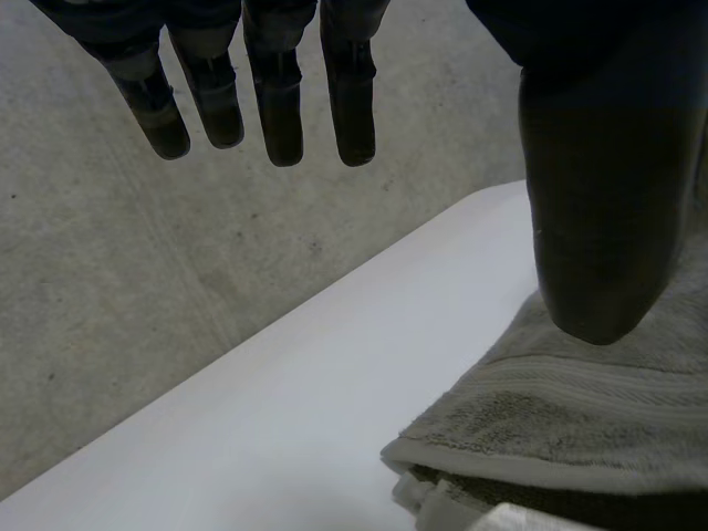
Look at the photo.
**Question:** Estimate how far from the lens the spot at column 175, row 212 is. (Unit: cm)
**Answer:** About 63 centimeters.

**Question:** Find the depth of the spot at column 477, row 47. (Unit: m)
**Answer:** About 1.02 meters.

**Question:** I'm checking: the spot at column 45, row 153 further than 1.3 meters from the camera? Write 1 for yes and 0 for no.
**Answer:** 0

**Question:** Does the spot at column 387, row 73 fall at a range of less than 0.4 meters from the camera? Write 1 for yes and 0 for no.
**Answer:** 0

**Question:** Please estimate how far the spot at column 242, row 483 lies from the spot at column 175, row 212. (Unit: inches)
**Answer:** About 16 inches.

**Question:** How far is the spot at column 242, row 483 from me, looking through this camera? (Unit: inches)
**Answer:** About 14 inches.

